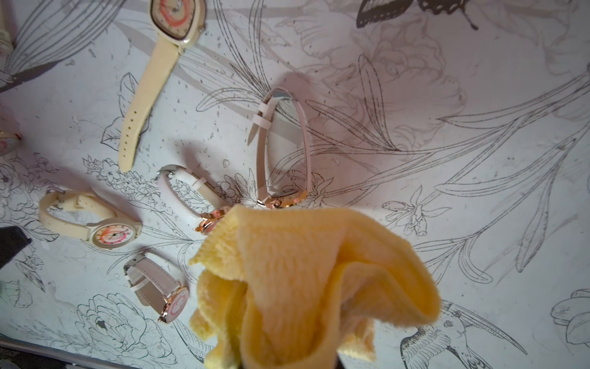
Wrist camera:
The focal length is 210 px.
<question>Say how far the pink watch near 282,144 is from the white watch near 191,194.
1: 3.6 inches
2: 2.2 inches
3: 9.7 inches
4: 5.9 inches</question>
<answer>1: 3.6 inches</answer>
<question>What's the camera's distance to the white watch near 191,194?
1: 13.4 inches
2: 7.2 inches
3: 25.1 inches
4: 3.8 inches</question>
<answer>2: 7.2 inches</answer>
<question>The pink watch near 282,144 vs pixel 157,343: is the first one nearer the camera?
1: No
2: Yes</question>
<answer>2: Yes</answer>
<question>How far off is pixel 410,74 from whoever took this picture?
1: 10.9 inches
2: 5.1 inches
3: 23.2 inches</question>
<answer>2: 5.1 inches</answer>
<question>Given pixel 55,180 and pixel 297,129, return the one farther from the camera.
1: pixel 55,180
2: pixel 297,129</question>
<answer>1: pixel 55,180</answer>
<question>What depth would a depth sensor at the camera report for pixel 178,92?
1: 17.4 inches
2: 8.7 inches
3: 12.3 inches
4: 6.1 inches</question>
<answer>4: 6.1 inches</answer>
